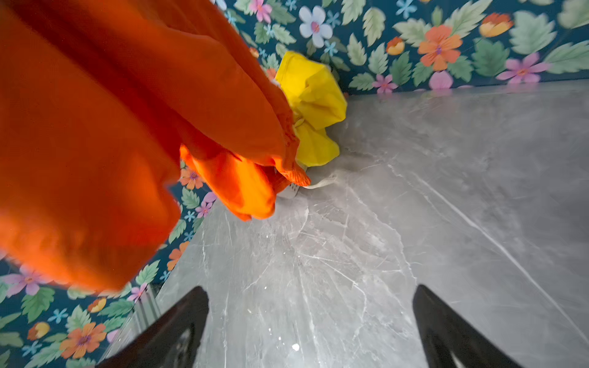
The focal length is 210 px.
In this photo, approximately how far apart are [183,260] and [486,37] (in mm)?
864

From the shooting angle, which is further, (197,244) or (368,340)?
(197,244)

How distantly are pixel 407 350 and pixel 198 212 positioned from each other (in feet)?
2.323

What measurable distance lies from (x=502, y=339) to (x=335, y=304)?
0.675 feet

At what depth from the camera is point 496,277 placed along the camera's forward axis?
0.846 feet

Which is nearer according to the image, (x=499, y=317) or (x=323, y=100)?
(x=499, y=317)

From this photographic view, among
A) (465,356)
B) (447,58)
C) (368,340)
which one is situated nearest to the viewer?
(465,356)

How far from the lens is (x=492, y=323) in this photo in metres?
0.241

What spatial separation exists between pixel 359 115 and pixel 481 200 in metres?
0.307

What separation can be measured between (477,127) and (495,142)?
1.54 inches

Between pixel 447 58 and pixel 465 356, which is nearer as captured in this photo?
pixel 465 356

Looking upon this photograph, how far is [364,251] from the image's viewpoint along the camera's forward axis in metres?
0.357

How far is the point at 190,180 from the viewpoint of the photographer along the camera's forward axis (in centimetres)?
70.2

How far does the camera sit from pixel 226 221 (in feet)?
1.980

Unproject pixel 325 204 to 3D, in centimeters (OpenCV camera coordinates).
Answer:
(3.9, 5.5, 44.7)

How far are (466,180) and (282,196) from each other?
377 millimetres

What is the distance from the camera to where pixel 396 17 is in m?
0.386

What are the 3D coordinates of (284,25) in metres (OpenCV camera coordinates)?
(-0.060, -0.362, 0.523)

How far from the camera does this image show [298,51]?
0.566 meters

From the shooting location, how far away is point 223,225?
0.604m

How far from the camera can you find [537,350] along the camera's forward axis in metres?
0.216

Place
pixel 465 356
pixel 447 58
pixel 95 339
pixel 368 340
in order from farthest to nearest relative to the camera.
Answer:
1. pixel 95 339
2. pixel 447 58
3. pixel 368 340
4. pixel 465 356

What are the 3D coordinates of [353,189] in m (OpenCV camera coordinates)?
(0.094, 0.023, 0.429)
